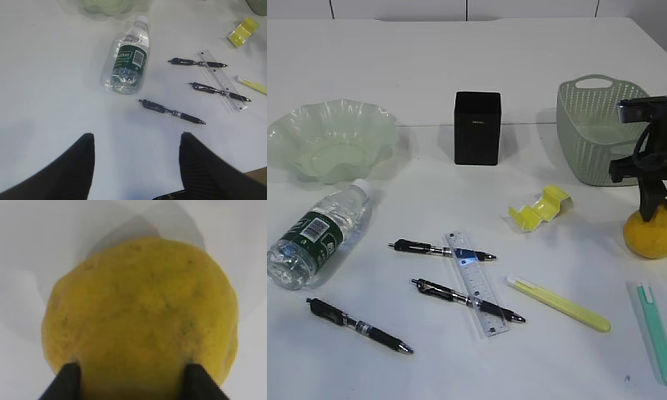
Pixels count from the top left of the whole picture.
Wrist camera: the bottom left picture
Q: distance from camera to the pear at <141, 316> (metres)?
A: I'd estimate 0.117 m.
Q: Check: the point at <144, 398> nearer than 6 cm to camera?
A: nope
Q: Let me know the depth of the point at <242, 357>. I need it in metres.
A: I'd estimate 0.197 m.
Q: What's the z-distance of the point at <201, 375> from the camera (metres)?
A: Its depth is about 0.107 m.
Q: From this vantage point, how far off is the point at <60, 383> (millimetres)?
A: The point at <60, 383> sits about 102 mm away.
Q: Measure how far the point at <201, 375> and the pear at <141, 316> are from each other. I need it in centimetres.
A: Somewhere around 2.5 cm.
